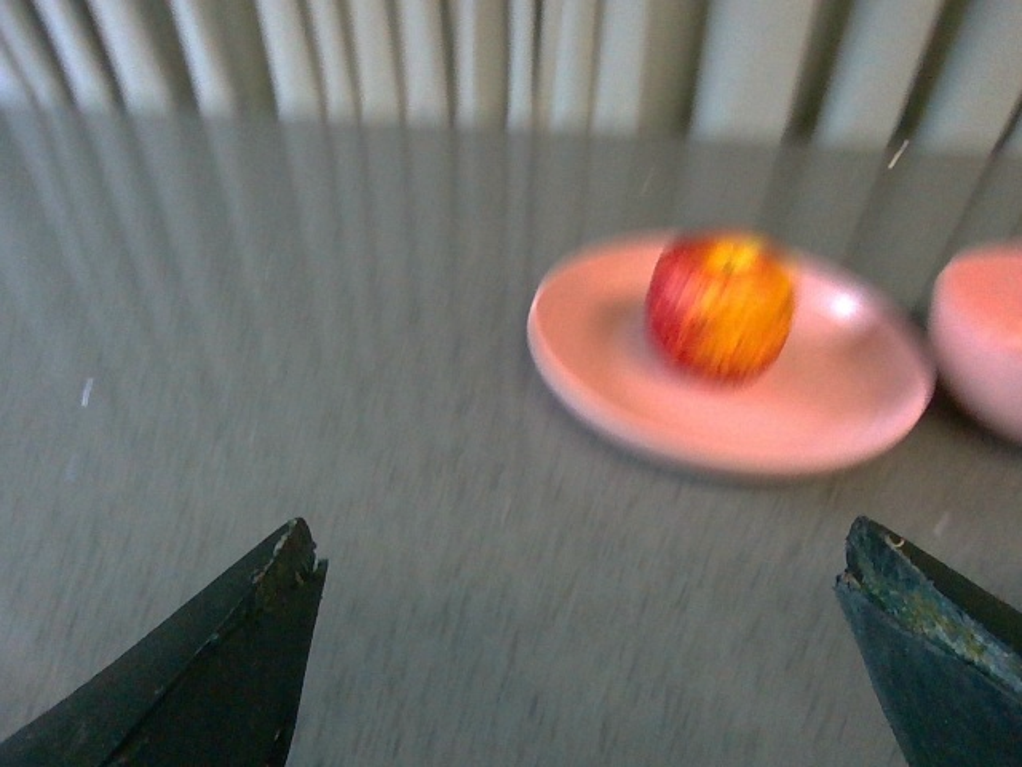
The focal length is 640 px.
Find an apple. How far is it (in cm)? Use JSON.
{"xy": [720, 306], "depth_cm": 28.5}
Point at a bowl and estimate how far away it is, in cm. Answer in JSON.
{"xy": [982, 336], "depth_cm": 27.4}
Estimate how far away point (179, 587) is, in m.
0.237
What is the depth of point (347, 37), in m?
0.648
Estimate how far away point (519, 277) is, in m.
0.423
